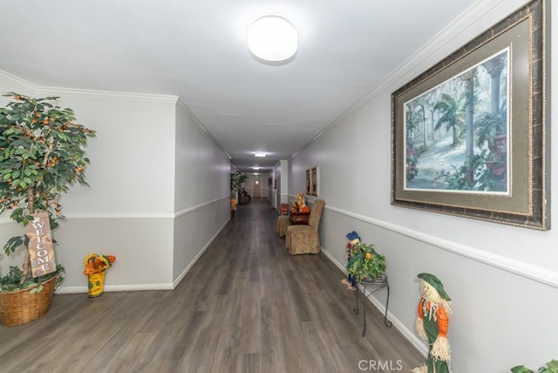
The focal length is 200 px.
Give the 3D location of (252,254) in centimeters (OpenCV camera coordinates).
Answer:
(-53, 136, 405)

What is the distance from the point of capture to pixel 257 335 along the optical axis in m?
1.84

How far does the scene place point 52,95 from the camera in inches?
98.4

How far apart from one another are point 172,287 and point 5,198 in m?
1.84

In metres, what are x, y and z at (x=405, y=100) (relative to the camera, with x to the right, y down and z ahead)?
(1.16, -0.79, 1.85)

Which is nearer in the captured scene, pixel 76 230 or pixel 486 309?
pixel 486 309

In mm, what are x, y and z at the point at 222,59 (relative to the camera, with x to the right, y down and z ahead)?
(-512, -1151, 1840)

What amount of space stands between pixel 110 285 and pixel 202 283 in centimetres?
113

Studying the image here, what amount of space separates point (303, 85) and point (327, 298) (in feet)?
8.34

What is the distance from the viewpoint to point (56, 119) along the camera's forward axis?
2.00m

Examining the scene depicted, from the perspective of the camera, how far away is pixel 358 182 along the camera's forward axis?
2.79 m

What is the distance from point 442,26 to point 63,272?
4.55 meters

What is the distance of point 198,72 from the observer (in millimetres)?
2068

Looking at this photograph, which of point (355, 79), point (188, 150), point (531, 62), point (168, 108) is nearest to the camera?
point (531, 62)

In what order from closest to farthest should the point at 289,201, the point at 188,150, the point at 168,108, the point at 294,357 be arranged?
the point at 294,357 → the point at 168,108 → the point at 188,150 → the point at 289,201

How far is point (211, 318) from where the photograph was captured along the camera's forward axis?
2086mm

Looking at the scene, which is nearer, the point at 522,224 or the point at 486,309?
the point at 522,224

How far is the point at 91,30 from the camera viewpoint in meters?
1.51

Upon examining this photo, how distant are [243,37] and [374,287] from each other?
2.85 meters

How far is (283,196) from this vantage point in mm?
8836

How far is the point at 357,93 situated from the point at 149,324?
3404 mm

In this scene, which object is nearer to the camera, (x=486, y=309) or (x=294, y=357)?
(x=486, y=309)

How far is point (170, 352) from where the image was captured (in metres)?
1.67
